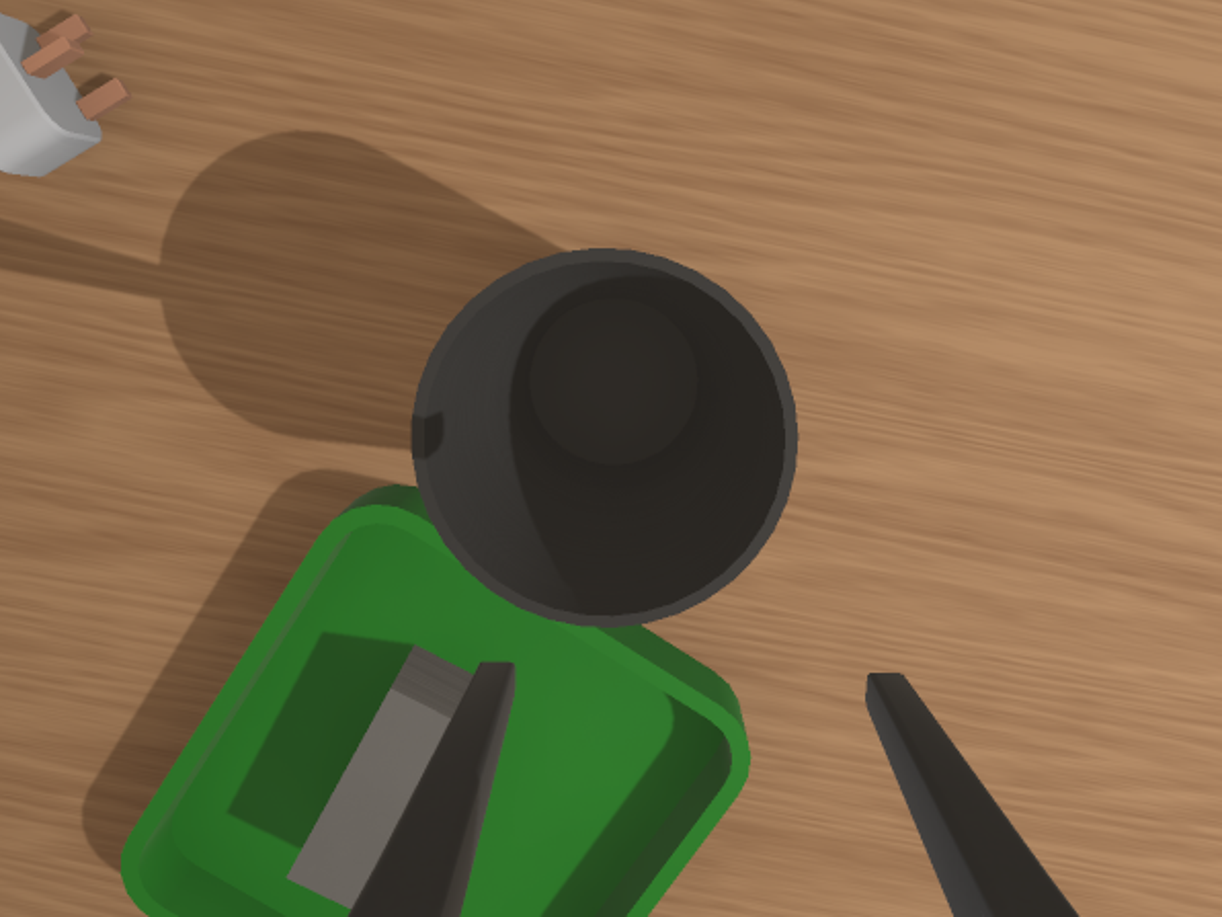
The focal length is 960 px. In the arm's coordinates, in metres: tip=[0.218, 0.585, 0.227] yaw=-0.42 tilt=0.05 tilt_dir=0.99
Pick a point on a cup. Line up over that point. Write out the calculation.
Cup: at (603, 437)
Where the gripper would land: (659, 448)
Gap right in the picture: about -0.020 m
Gap up in the picture: about 0.003 m
Picture right, in the arm's axes = (cos(yaw), sin(yaw)) = (cos(-0.42), sin(-0.42)) = (0.913, -0.408)
Picture up, in the arm's axes = (-sin(yaw), cos(yaw)) = (0.408, 0.913)
Move = gap right * picture right + gap up * picture up = -0.020 * (0.913, -0.408) + 0.003 * (0.408, 0.913) = (-0.017, 0.011) m
New position = tip + move = (0.218, 0.585) + (-0.017, 0.011) = (0.201, 0.596) m
Distance to move = sqrt((-0.017)^2 + 0.011^2) = 0.02025 m
Already lined up (within 0.02 m)? 0.02025 >= 0.02, so no
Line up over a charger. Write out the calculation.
Charger: at (37, 95)
Where the gripper would land: (659, 448)
Gap right in the picture: about -0.191 m
Gap up in the picture: about 0.107 m
Picture right, in the arm's axes = (cos(yaw), sin(yaw)) = (cos(-0.42), sin(-0.42)) = (0.913, -0.408)
Picture up, in the arm's axes = (-sin(yaw), cos(yaw)) = (0.408, 0.913)
Move = gap right * picture right + gap up * picture up = -0.191 * (0.913, -0.408) + 0.107 * (0.408, 0.913) = (-0.131, 0.176) m
New position = tip + move = (0.218, 0.585) + (-0.131, 0.176) = (0.087, 0.761) m
Distance to move = sqrt((-0.131)^2 + 0.176^2) = 0.219 m
Already lined up (within 0.02 m)? 0.219 >= 0.02, so no
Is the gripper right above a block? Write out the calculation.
Block: at (380, 778)
Where the gripper would land: (659, 448)
Gap right in the picture: about -0.090 m
Gap up in the picture: about -0.107 m
Picture right, in the arm's axes = (cos(yaw), sin(yaw)) = (cos(-0.42), sin(-0.42)) = (0.913, -0.408)
Picture up, in the arm's axes = (-sin(yaw), cos(yaw)) = (0.408, 0.913)
Move = gap right * picture right + gap up * picture up = -0.090 * (0.913, -0.408) + (-0.107) * (0.408, 0.913) = (-0.126, -0.061) m
New position = tip + move = (0.218, 0.585) + (-0.126, -0.061) = (0.092, 0.524) m
Distance to move = sqrt((-0.126)^2 + (-0.061)^2) = 0.140 m
Lined up (within 0.02 m)? 0.140 >= 0.02, so no
